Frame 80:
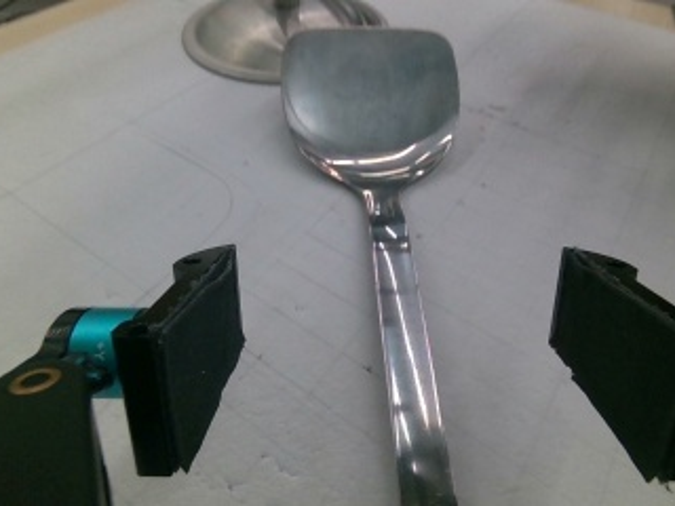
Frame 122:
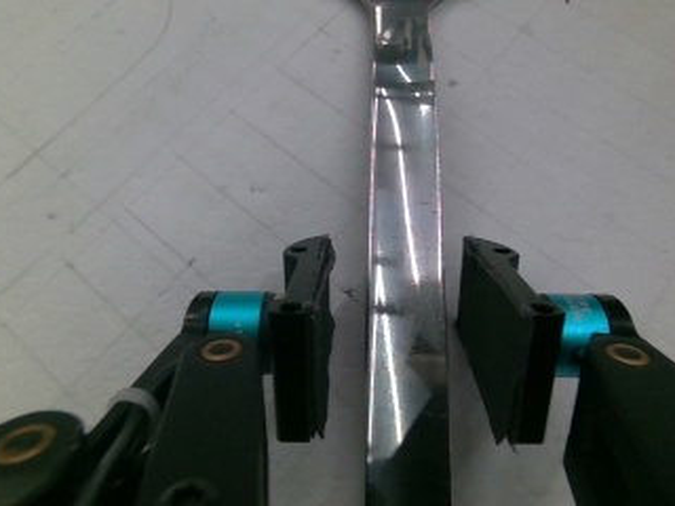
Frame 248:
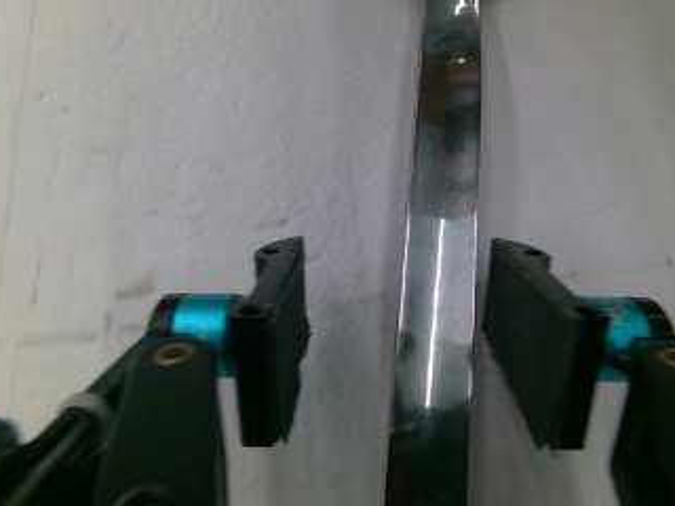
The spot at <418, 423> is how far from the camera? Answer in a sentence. The spot at <418, 423> lies at roughly 8.3 cm from the camera.
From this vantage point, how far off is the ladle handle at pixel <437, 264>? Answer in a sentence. The camera sees the ladle handle at pixel <437, 264> at a depth of 9.3 cm.
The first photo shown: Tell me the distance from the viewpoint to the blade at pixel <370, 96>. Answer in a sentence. The camera depth at the blade at pixel <370, 96> is 22.9 cm.
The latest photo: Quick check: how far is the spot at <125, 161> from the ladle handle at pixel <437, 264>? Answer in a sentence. Measured point to point, the spot at <125, 161> and the ladle handle at pixel <437, 264> are 9.5 cm apart.
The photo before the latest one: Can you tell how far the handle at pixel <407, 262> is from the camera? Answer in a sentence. In camera coordinates, the handle at pixel <407, 262> has a depth of 9.0 cm.
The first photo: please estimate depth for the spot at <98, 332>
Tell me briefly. The depth of the spot at <98, 332> is 7.7 cm.
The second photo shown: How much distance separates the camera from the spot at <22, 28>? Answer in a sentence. The distance between the lens and the spot at <22, 28> is 14.2 cm.
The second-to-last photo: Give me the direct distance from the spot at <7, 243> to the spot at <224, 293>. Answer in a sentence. Between the spot at <7, 243> and the spot at <224, 293>, the distance is 7.4 cm.
